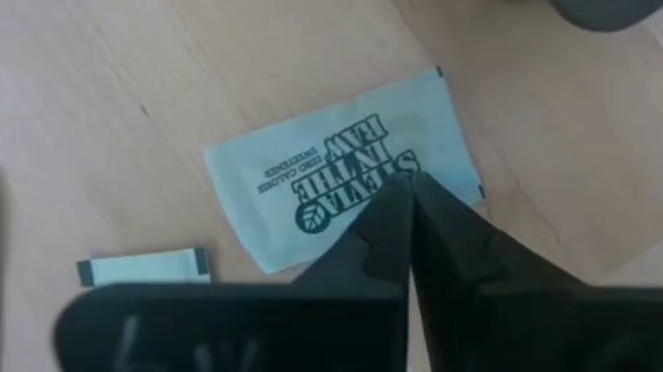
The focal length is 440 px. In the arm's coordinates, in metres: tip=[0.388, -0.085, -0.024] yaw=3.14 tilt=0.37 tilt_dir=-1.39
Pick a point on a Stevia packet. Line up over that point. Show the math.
Stevia packet: at (338, 162)
Going straight down, the gripper lands at: (408, 203)
Error right in the picture ≈ -0.016 m
Error up in the picture ≈ 0.011 m
Picture right, in the arm's axes = (cos(yaw), sin(yaw)) = (cos(3.14), sin(3.14)) = (-1.000, 0.002)
Picture up, in the arm's axes = (-sin(yaw), cos(yaw)) = (-0.002, -1.000)
Move = error right * picture right + error up * picture up = -0.016 * (-1.000, 0.002) + 0.011 * (-0.002, -1.000) = (0.016, -0.011) m
New position = tip + move = (0.388, -0.085) + (0.016, -0.011) = (0.404, -0.096) m
Distance to move = sqrt(0.016^2 + (-0.011)^2) = 0.019 m
Lined up to begin with (within 0.02 m)? 0.019 < 0.02, so yes
